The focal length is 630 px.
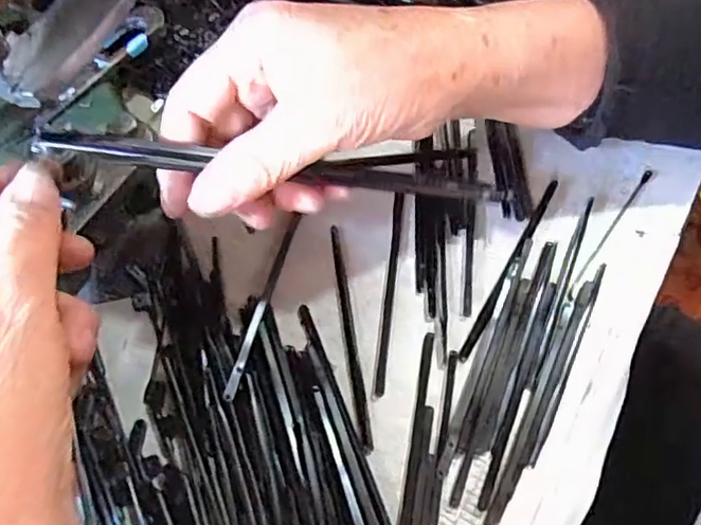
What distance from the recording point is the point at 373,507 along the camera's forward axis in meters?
0.234

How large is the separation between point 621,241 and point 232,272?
175 mm

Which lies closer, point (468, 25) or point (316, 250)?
point (468, 25)

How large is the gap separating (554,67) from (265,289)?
147mm

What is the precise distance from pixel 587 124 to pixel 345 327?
5.30 inches

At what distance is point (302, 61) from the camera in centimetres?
22.0

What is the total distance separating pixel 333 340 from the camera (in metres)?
0.266

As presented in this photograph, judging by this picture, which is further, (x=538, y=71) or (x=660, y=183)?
(x=660, y=183)

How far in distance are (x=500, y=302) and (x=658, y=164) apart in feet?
0.362

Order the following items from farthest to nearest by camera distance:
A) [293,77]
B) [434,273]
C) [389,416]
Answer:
[434,273] → [389,416] → [293,77]

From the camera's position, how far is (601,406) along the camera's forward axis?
25.0cm

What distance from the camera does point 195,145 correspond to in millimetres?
236

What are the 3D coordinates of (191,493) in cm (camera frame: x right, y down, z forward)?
(-5.9, 8.5, 23.4)

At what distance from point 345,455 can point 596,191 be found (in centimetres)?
16.8

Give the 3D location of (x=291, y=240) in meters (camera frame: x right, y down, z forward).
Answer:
(-0.026, -0.010, 0.286)

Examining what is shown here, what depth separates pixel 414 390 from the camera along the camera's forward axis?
0.832 feet

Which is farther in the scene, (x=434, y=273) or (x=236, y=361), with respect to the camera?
(x=434, y=273)

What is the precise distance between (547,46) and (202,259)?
16.5 centimetres

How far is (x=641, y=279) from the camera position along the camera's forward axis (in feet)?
0.912

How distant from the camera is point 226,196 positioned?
0.747ft

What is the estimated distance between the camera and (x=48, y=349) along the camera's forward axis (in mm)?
170

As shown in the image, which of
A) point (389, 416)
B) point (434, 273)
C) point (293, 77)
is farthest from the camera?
point (434, 273)

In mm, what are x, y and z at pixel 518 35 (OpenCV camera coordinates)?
(61, -83, 231)
